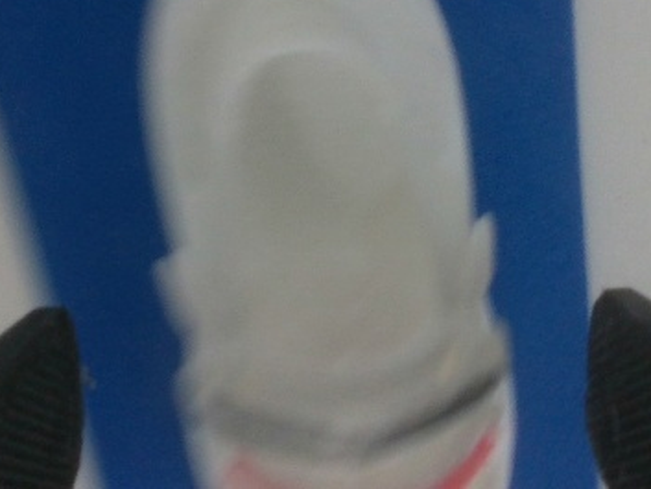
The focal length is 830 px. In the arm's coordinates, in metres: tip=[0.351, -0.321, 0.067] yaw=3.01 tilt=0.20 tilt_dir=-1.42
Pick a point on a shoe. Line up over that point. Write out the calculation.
Shoe: at (312, 194)
Where the gripper would land: (350, 273)
Offset right in the image ≈ -0.007 m
Offset up in the image ≈ 0.015 m
Image right, in the arm's axes = (cos(yaw), sin(yaw)) = (cos(3.01), sin(3.01)) = (-0.991, 0.131)
Image up, in the arm's axes = (-sin(yaw), cos(yaw)) = (-0.131, -0.991)
Move = offset right × image right + offset up × image up = -0.007 × (-0.991, 0.131) + 0.015 × (-0.131, -0.991) = (0.005, -0.016) m
New position = tip + move = (0.351, -0.321) + (0.005, -0.016) = (0.356, -0.337) m
Length of the move = √(0.005² + (-0.016)²) = 0.017 m
Already lined up (within 0.02 m)? 0.017 < 0.02, so yes
